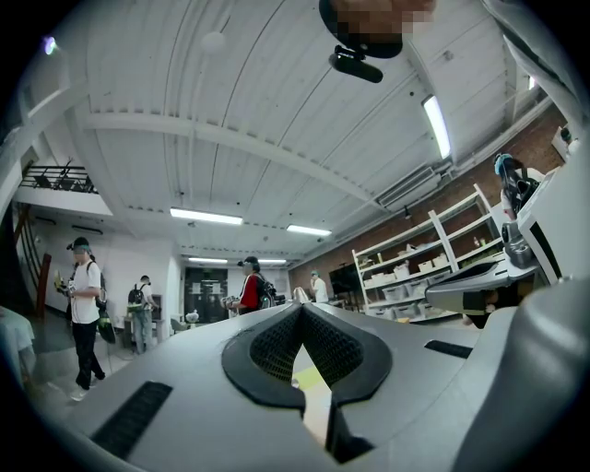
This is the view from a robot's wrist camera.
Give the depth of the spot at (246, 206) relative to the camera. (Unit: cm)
The depth is 259.9 cm.
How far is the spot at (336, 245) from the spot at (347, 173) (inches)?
Close to 114.2 in.
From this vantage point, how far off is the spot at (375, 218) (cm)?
362.3 cm from the camera.
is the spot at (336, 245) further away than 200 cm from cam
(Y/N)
Y
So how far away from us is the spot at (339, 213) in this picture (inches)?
Close to 132.1 in.
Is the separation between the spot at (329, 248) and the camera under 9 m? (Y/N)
Y
